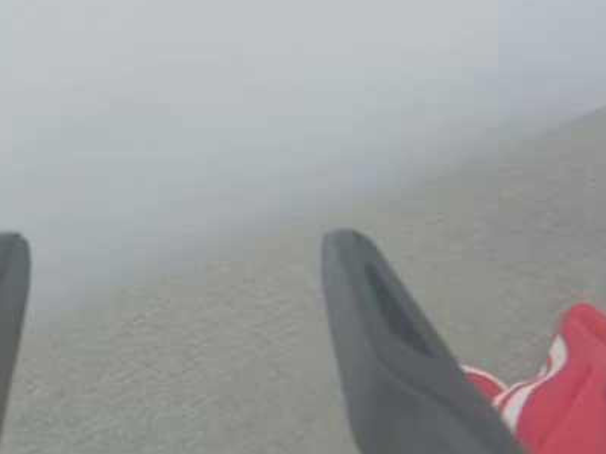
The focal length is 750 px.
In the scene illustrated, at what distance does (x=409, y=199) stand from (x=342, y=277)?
1.350 feet

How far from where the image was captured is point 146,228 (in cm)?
60.3

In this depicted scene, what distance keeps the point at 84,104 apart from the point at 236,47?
0.126m

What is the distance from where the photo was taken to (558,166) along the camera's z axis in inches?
20.95

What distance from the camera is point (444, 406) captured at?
0.078 metres

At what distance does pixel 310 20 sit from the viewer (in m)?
0.591

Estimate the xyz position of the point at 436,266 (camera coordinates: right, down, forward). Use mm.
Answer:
(72, 21, 431)

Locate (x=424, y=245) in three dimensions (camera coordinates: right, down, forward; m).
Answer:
(0.069, 0.010, 0.453)

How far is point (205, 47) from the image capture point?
55.4 cm

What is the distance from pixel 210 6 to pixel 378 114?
0.200 meters

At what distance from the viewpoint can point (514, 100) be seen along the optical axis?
2.471 ft

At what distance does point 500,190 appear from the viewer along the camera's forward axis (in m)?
0.506

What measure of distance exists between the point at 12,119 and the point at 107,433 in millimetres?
268

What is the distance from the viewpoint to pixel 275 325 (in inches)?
15.37

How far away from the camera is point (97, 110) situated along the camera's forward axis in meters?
0.532

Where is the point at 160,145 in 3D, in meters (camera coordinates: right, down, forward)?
(-0.114, -0.066, 0.573)

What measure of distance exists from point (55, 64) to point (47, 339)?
206mm

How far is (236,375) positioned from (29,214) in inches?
10.45
